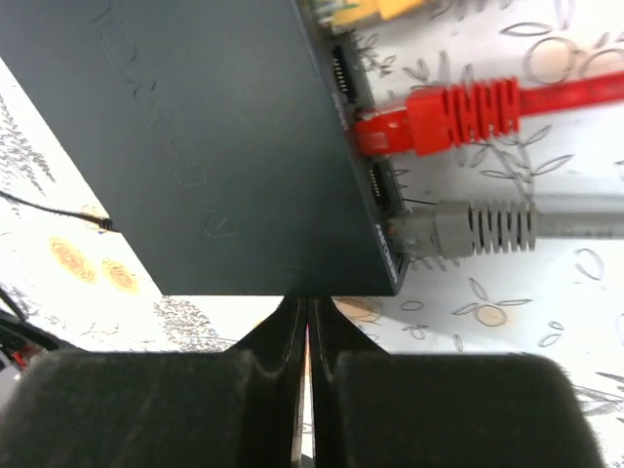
Q: How far apart are point (574, 256) and point (501, 215) in real space, point to point? (Unit: m) Just the number.
A: 0.027
Q: What's the distance between point (473, 214) and point (452, 175)? (Unit: m) Just the number.
A: 0.014
Q: which is deeper point (580, 26) or point (452, 175)
A: point (452, 175)
Q: the depth at point (407, 55)? (Unit: m) Just the number.
A: 0.091
Q: Is the camera more than 0.04 m away from point (501, 215)? (Y/N)
A: Y
Q: Judging from the image, how far is point (407, 55) from point (580, 26)? (Unit: m) Just the number.
A: 0.035
Q: does the camera sit more than 0.2 m from point (473, 214)
(Y/N)
A: N
Q: Please report the distance between the lens and point (574, 256). (Unit: m) Just the number.
A: 0.102
